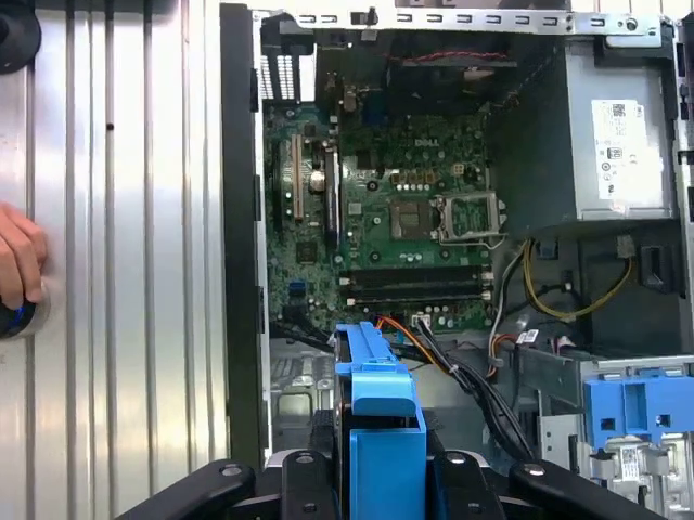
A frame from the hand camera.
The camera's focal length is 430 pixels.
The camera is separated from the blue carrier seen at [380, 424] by 11.8 cm.
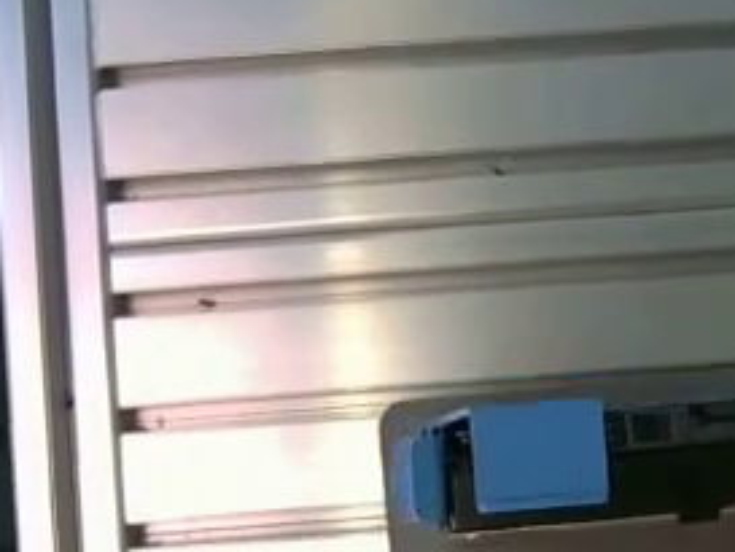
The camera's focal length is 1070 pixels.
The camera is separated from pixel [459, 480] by 20.8 cm.
